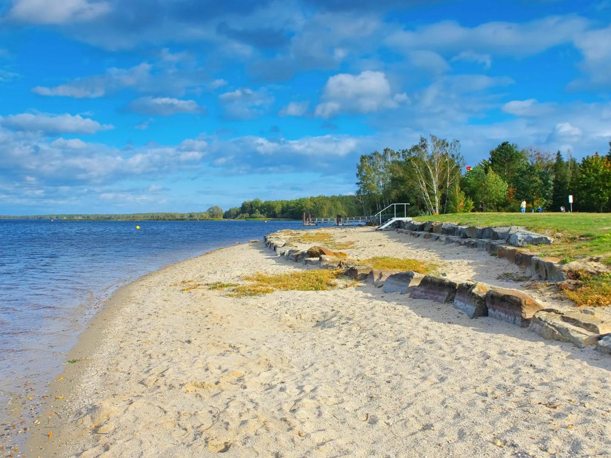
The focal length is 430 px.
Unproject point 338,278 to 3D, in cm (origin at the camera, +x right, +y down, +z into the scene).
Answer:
(100, 153, 1311)

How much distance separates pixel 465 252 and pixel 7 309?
1545 centimetres

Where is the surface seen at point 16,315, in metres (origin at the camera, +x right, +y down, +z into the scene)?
(-7.73, 2.31, 11.43)

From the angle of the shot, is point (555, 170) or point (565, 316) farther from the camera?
point (555, 170)

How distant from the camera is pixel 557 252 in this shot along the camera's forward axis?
38.4 feet

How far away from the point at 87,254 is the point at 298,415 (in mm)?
29559

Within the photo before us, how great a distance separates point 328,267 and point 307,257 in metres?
2.67

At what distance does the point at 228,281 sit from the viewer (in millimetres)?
14900

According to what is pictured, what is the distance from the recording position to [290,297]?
11.5 metres

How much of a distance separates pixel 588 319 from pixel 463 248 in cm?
1156

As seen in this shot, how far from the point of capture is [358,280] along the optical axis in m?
12.4

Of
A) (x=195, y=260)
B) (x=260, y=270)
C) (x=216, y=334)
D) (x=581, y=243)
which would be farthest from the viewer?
(x=195, y=260)

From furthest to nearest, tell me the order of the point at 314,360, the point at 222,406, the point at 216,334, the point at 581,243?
the point at 581,243
the point at 216,334
the point at 314,360
the point at 222,406

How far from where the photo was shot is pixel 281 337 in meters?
8.07

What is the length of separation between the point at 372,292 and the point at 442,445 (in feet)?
22.8

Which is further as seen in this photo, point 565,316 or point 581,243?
point 581,243

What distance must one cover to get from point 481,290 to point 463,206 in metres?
39.4

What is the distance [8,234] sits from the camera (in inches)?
2545

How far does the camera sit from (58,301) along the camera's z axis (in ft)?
43.8

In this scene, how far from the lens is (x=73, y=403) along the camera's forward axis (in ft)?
19.3

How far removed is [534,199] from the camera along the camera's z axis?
48.9 meters

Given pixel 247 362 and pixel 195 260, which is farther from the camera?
pixel 195 260

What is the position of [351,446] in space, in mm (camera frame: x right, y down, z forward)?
(443, 2076, 4096)
